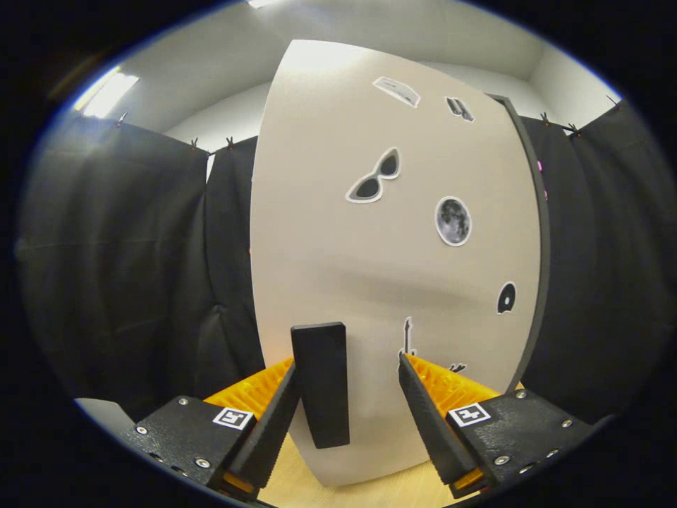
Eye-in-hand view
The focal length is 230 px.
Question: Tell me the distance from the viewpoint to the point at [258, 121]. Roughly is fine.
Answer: 109 centimetres

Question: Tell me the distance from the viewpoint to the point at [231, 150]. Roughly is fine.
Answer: 109 centimetres

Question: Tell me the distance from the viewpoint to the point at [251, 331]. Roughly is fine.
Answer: 102 centimetres

